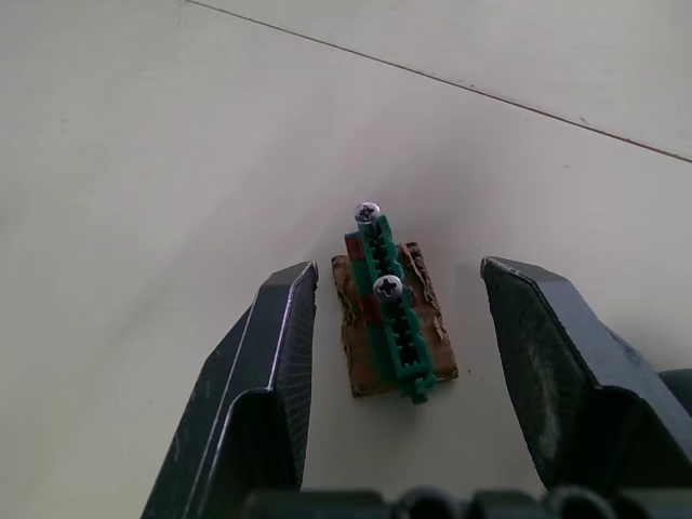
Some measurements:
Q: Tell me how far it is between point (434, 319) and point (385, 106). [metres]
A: It's about 0.08 m.
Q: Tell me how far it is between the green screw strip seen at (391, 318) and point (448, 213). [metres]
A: It's about 0.04 m.
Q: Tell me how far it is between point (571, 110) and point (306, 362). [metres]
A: It's about 0.13 m.
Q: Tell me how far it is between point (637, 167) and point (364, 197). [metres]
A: It's about 0.08 m.
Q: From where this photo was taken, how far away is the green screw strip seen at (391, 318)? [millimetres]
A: I'd estimate 97 mm.
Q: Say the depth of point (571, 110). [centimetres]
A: I'd say 14 cm.
